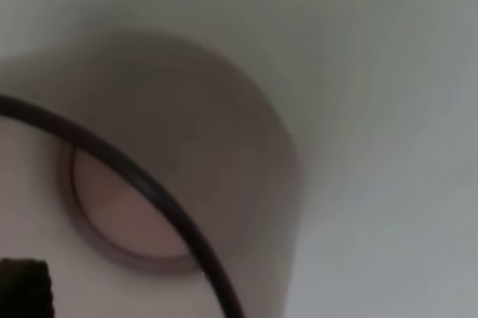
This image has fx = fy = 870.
- Relative to my fingertips, how far to the side is the mauve cup in centimetres?
- left by 3.8 cm
- Say the depth of the mauve cup. Give it in centimetres.
- about 19.7 cm
